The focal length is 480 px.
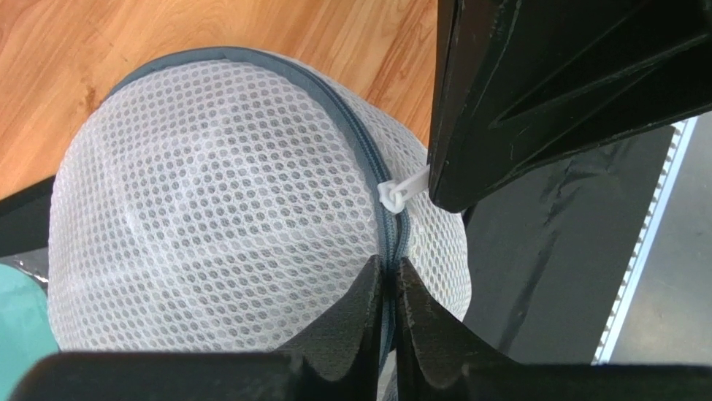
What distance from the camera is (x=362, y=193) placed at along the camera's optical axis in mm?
153

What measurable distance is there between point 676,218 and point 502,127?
0.936 feet

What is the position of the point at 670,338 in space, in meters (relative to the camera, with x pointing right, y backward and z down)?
(0.218, -0.310, 0.096)

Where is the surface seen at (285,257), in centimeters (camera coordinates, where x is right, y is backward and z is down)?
(-2.3, -15.6, 1.9)

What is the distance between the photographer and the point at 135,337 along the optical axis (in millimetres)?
169

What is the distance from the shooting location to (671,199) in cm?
32.2

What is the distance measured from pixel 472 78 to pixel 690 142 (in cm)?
32.2

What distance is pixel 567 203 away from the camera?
0.311m

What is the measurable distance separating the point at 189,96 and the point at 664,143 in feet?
1.050

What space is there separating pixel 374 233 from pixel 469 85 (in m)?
0.065

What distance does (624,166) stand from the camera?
320 mm

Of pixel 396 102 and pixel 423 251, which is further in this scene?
pixel 396 102

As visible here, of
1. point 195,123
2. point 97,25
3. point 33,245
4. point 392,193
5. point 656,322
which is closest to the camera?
point 392,193

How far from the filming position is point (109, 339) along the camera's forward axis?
0.565 feet

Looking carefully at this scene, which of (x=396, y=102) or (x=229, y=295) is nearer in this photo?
(x=229, y=295)

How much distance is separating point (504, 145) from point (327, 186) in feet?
0.198

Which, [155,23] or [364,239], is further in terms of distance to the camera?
[155,23]

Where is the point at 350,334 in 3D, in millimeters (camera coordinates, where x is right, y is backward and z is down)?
(-1, -86, 24)

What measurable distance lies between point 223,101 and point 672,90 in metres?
0.137

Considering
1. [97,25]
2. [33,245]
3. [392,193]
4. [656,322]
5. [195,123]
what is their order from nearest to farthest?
[392,193] → [195,123] → [33,245] → [97,25] → [656,322]

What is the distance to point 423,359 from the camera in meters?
0.073

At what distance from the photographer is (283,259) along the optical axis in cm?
15.6

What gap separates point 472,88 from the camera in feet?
0.326
